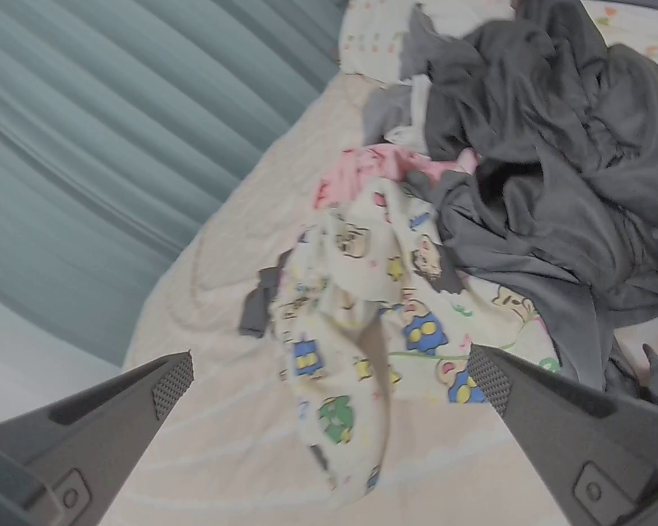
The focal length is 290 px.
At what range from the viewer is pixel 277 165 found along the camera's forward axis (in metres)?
0.86

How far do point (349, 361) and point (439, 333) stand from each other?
0.280 ft

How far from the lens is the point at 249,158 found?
4.465ft

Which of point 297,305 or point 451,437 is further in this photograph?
point 297,305

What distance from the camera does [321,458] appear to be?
26.9 centimetres

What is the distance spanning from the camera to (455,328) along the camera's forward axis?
0.23 meters

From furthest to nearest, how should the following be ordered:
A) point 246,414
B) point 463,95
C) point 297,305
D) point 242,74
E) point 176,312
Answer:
1. point 242,74
2. point 176,312
3. point 246,414
4. point 297,305
5. point 463,95

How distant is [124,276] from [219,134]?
3.847 feet

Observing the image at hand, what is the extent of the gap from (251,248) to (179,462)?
47.0cm

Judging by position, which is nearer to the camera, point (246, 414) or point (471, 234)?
point (471, 234)

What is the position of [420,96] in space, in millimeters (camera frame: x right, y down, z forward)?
(101, -176, 272)

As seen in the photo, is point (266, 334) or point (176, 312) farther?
point (176, 312)

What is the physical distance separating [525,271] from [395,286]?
0.389 feet

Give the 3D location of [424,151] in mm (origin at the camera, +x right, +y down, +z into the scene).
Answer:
(106, -120, 294)

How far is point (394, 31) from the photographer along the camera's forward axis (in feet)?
1.38

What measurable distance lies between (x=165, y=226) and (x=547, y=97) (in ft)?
5.69

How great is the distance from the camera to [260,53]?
3.442 ft

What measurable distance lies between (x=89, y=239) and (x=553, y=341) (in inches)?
81.24

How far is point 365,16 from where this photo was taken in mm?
554

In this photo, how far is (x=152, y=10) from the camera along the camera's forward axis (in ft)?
2.67

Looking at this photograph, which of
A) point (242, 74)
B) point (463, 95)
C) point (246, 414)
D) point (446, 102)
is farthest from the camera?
point (242, 74)

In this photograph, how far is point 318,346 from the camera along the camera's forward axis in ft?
0.92

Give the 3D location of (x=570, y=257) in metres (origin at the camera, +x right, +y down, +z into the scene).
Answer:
(0.136, 0.002, 0.137)
